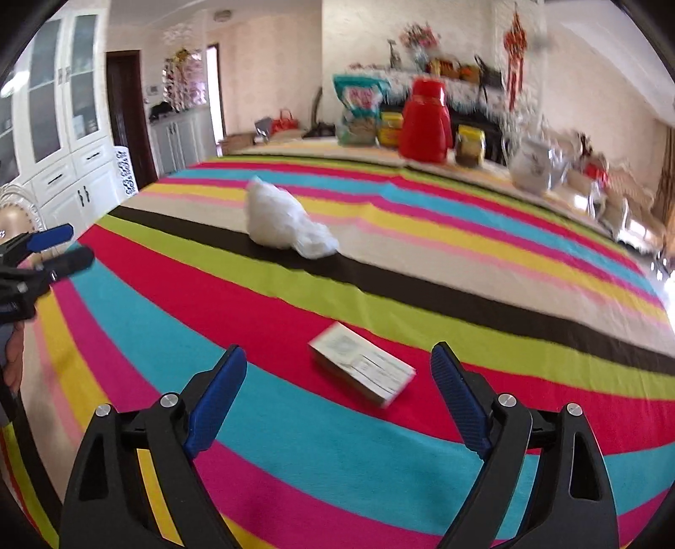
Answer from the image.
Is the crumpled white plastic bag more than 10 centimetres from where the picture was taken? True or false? True
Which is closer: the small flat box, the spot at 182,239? The small flat box
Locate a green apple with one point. Not in view
